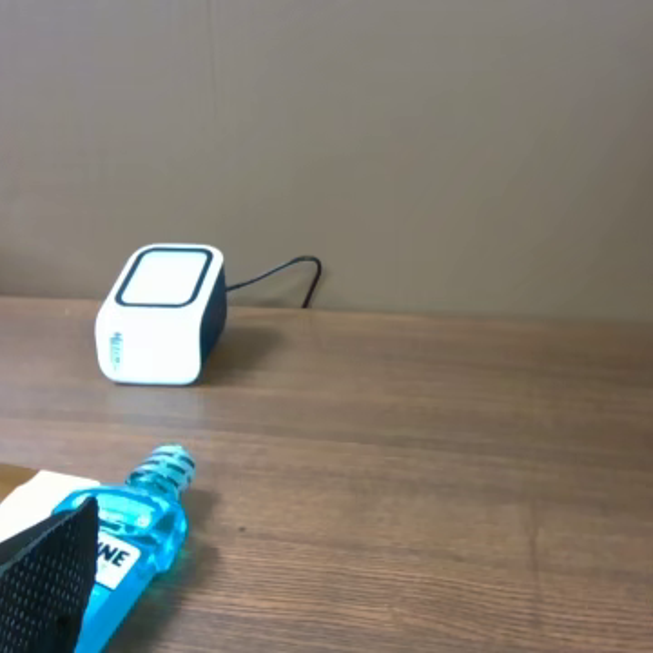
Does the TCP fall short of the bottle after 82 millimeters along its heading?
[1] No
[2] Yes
2
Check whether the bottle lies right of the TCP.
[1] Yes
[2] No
2
